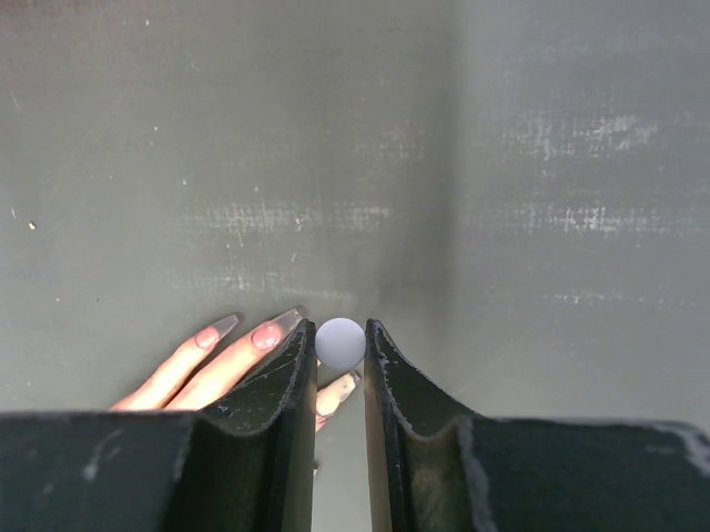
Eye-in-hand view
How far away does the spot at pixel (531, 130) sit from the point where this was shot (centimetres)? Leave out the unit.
13.9
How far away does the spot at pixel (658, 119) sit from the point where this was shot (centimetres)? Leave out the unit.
12.9
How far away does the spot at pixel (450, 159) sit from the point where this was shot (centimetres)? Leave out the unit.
14.9
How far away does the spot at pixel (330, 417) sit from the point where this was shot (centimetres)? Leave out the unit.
19.8
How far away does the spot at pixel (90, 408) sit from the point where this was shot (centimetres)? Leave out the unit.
24.1
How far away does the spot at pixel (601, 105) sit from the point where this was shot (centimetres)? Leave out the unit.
13.2
